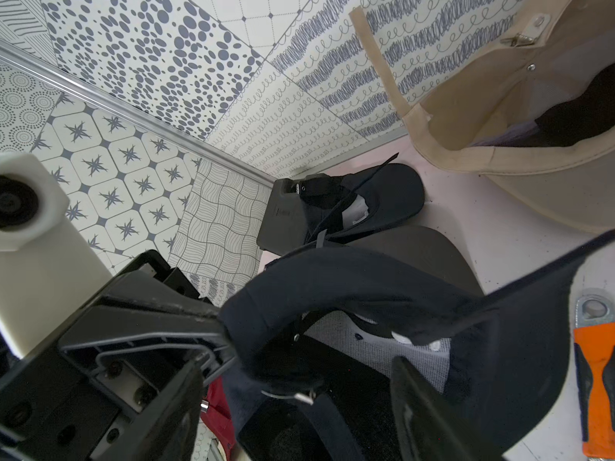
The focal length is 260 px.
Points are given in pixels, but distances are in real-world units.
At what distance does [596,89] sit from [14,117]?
0.97 m

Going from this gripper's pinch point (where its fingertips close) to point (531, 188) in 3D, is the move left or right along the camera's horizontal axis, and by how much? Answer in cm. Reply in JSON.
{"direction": "right", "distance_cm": 23.3}

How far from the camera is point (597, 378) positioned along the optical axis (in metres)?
0.23

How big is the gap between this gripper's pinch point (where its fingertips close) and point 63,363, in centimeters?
10.4

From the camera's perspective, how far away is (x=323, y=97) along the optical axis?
490 mm

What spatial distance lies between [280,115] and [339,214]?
25.7 centimetres

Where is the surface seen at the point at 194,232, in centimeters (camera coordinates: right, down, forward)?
(-32.9, 0.4, 73.1)

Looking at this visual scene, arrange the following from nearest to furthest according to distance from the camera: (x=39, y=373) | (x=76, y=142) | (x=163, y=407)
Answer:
(x=163, y=407)
(x=39, y=373)
(x=76, y=142)

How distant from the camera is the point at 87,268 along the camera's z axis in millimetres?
131

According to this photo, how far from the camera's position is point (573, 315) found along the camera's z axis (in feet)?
0.85

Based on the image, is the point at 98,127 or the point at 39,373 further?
the point at 98,127

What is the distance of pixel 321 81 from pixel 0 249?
0.46 meters

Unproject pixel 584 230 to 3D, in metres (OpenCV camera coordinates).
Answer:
(0.261, 0.000, 0.260)

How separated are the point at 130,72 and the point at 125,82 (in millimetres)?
51

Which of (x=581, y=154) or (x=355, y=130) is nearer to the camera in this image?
(x=581, y=154)

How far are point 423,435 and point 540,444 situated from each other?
11.46 inches

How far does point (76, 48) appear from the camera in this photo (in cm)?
48.8

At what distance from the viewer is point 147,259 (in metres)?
0.17

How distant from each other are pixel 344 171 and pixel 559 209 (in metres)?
0.39

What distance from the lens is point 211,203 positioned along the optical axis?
0.77m

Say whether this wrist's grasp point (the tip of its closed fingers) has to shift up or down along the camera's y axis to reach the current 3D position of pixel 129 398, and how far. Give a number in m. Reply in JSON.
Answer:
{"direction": "down", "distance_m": 0.028}

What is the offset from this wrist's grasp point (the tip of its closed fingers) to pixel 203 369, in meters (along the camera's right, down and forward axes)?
(-0.040, 0.007, 0.014)

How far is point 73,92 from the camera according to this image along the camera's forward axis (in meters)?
0.57

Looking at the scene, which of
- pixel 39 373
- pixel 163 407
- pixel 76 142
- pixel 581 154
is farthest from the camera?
pixel 76 142

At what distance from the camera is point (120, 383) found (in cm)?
12.2

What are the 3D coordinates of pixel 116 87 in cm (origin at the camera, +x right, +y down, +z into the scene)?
(-45.2, -31.7, 57.8)
